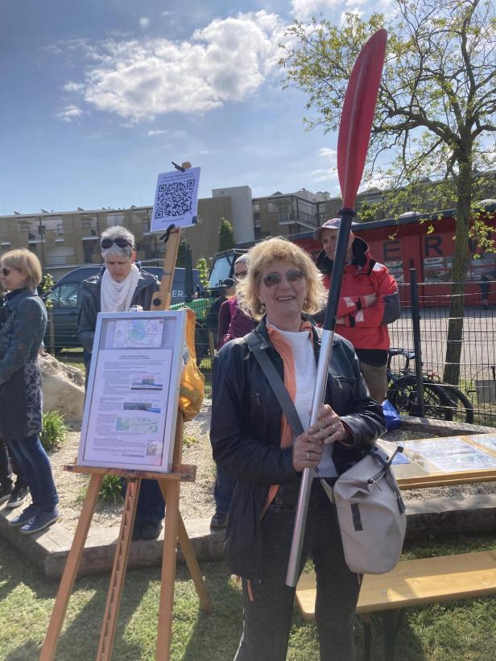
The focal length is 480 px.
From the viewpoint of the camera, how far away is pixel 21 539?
3480 mm

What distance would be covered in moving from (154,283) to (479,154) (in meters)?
6.18

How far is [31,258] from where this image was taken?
368 centimetres

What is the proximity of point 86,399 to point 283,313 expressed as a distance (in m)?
1.19

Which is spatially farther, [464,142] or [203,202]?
[203,202]

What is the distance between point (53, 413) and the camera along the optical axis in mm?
5867

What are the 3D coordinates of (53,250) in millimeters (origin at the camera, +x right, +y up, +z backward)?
(-21954, 9000, -54219)

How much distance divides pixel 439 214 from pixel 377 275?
196 inches

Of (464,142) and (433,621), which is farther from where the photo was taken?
(464,142)

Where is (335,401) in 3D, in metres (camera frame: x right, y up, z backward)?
(0.35, -0.28, -1.93)

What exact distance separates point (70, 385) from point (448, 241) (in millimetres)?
19280

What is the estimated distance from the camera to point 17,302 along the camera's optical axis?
355 cm

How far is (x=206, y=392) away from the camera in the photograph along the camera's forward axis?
8305 mm

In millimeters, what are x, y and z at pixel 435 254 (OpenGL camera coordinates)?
(8497, 3472, -21797)

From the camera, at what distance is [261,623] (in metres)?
1.77

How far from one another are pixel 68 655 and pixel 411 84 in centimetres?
792

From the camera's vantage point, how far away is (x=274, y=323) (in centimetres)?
199

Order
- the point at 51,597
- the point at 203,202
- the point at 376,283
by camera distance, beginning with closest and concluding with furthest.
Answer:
1. the point at 51,597
2. the point at 376,283
3. the point at 203,202

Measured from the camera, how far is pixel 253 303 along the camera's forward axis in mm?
2180

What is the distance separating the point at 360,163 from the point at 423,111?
20.8 ft

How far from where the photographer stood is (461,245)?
741 centimetres

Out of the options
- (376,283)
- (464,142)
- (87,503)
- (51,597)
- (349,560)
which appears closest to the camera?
(349,560)

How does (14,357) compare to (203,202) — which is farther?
(203,202)
